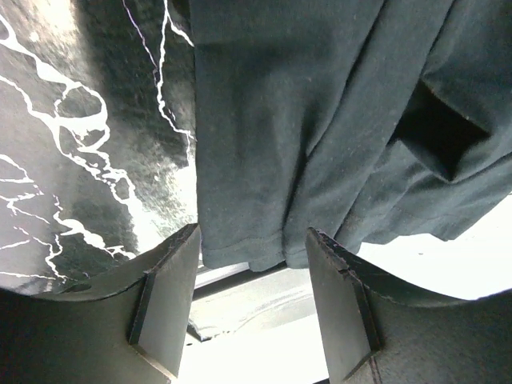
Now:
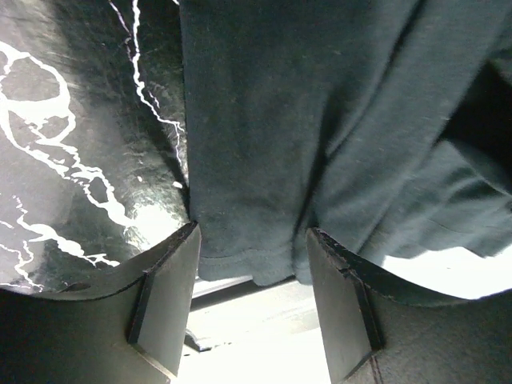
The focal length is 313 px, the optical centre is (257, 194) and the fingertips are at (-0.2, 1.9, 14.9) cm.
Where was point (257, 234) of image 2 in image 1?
[252, 224]
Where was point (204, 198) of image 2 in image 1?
[209, 195]
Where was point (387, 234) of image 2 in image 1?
[359, 218]
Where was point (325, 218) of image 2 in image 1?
[308, 207]
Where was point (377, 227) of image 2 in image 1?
[350, 212]
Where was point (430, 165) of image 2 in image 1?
[390, 160]
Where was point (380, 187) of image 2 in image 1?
[350, 179]
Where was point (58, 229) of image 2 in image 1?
[86, 223]
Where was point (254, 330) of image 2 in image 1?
[251, 319]
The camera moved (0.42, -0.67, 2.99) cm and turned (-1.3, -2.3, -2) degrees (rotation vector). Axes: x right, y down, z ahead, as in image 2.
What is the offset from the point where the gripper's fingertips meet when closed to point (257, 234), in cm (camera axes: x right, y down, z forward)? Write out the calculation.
Match in image 1: (252, 224)
Lens distortion: small
Corrected for the turn = (252, 224) rotated by (1.3, 2.3, 2) degrees = (264, 217)
Disparity in y = 217 - 234 = -17 px
Pixels from centre = 217 - 194 = 23 px
Depth = (focal length * move down - pixels from centre * move ahead) / disparity = (313 * (-0.67) - 23 * 2.99) / (-17) = (-209.71 - 68.77) / (-17) = -278.48 / (-17) = 16.4 cm
Right of the camera = (x - centre x) * depth / focal length = (257 - 257) * 16.4 / 313 = 0.0 cm
Down from the camera = (y - centre y) * depth / focal length = (234 - 194) * 16.4 / 313 = 2.1 cm
Offset = (right, down, depth) - fingertips = (0.0, 2.1, 16.4) - (-0.2, 1.9, 14.9) = (0.2, 0.2, 1.5) cm
Between the fingers? maybe
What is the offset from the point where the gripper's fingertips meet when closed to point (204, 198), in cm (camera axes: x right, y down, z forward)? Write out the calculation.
Match in image 1: (209, 195)
Lens distortion: small
Corrected for the turn = (209, 195) rotated by (1.3, 2.3, 2) degrees = (222, 186)
Disparity in x = 222 - 204 = 18 px
Pixels from centre = 222 - 257 = -35 px
Depth = (focal length * move right - pixels from centre * move ahead) / disparity = (313 * 0.42 - (-35) * 2.99) / 18 = (131.46 - (-104.65)) / 18 = 236.11 / 18 = 13.1 cm
Right of the camera = (x - centre x) * depth / focal length = (204 - 257) * 13.1 / 313 = -2.2 cm
Down from the camera = (y - centre y) * depth / focal length = (198 - 194) * 13.1 / 313 = 0.2 cm
Offset = (right, down, depth) - fingertips = (-2.2, 0.2, 13.1) - (-0.2, 1.9, 14.9) = (-2.0, -1.7, -1.8) cm
Between the fingers? no
